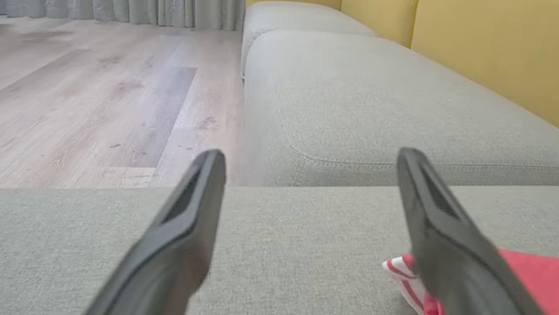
Depth estimate for pixel [291, 33], please. 142 cm
Need depth of pixel [89, 60] from the camera. 230 cm
please estimate depth for pixel [54, 169] 121 cm
